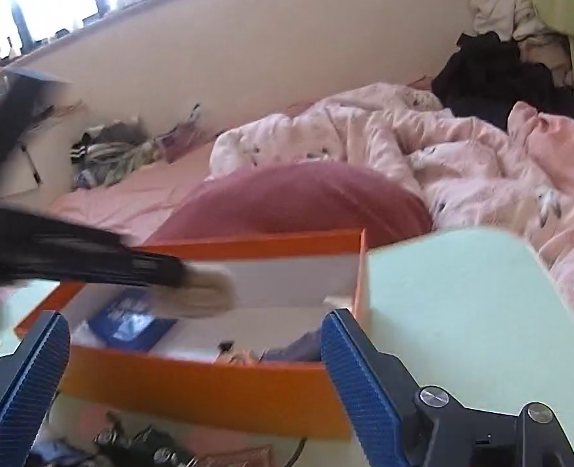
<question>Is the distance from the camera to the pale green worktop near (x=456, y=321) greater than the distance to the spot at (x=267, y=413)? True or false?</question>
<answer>True.</answer>
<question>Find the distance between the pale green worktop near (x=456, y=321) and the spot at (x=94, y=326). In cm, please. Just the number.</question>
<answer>28.8</answer>
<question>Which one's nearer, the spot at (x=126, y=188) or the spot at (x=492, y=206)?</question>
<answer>spot at (x=492, y=206)</answer>
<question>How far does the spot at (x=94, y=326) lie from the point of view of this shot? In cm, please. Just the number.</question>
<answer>30.6</answer>
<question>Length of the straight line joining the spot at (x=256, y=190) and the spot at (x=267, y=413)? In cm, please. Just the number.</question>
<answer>27.7</answer>
